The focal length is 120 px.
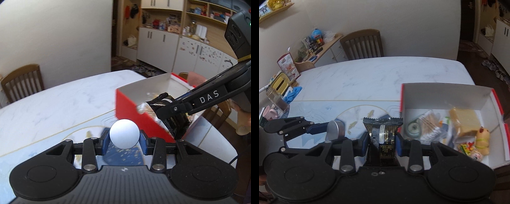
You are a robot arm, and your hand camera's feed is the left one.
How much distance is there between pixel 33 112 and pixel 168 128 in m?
0.493

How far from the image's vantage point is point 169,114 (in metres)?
0.142

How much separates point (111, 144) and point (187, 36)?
80.67 inches

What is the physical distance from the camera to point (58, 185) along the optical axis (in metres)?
0.040

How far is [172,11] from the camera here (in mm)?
1529

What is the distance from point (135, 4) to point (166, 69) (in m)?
1.998

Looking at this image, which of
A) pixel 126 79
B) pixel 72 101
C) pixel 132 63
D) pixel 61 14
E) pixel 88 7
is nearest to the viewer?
pixel 72 101

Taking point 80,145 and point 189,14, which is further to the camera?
point 189,14

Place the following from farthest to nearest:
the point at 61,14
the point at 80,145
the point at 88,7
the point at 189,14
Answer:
the point at 189,14, the point at 88,7, the point at 61,14, the point at 80,145

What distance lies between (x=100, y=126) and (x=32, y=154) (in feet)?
0.804

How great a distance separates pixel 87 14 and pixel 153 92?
42.91 inches

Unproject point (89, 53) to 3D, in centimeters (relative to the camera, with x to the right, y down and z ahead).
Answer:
(-38.4, -56.8, 119.3)

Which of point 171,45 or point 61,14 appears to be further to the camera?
point 171,45

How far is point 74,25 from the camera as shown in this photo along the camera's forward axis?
0.889 m

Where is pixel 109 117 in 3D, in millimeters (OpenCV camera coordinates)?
(-49, 43, 397)

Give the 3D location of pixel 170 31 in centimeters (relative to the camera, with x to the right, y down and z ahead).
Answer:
(90.2, -143.4, 184.7)

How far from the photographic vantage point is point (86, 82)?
57.0 cm

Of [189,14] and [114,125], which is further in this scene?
[189,14]

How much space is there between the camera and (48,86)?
106.7cm

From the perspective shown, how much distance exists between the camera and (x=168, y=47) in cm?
189.1

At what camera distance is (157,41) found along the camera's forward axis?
2.016m

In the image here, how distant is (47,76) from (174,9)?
2194mm

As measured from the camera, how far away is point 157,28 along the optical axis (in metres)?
2.145
